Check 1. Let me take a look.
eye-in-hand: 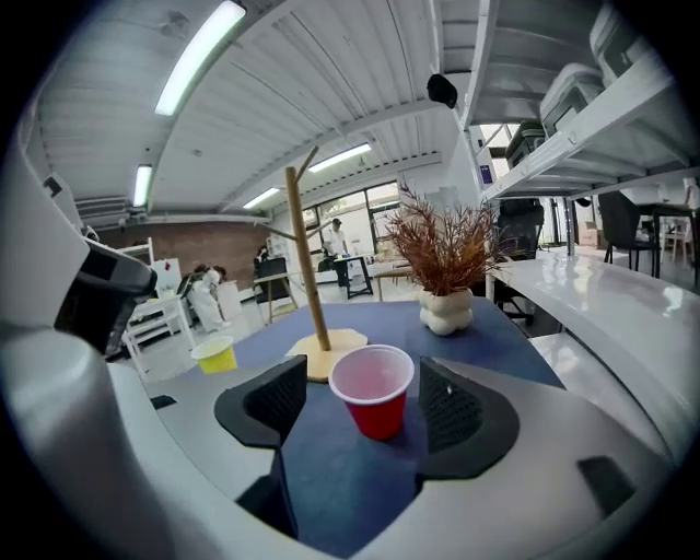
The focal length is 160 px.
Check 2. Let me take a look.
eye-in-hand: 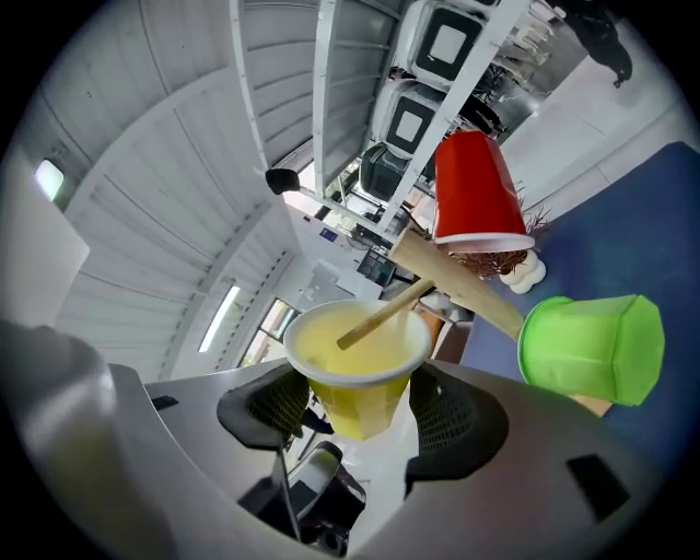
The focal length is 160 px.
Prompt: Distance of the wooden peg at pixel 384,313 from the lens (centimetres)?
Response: 9 cm.

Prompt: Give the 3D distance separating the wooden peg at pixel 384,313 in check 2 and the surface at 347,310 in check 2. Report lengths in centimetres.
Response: 2 cm.

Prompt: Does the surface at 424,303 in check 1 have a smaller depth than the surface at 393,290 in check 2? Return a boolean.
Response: True

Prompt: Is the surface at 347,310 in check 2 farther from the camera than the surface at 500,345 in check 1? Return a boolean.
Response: False

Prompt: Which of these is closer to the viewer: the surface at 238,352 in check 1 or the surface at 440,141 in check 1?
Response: The surface at 238,352 in check 1.

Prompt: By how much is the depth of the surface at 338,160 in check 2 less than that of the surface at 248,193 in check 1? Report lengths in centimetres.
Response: 231 cm.

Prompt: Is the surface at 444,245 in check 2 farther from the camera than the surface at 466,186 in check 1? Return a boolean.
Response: False

